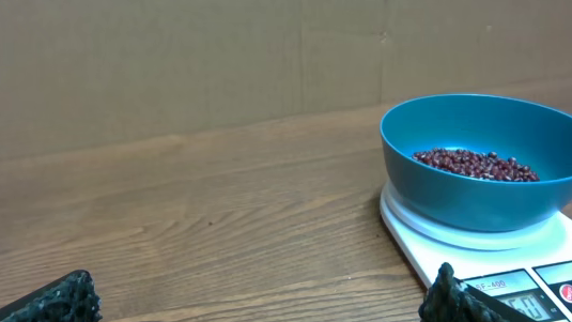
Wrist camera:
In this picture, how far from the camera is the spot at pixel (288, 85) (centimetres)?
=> Approx. 60.2 centimetres.
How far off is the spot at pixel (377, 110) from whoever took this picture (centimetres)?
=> Approx. 62.0 centimetres.
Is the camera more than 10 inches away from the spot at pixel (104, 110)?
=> Yes.
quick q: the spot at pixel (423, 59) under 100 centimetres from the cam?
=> Yes.
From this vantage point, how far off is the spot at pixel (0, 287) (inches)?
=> Approx. 12.3 inches.
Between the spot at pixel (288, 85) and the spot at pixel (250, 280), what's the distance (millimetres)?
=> Approx. 380 millimetres.
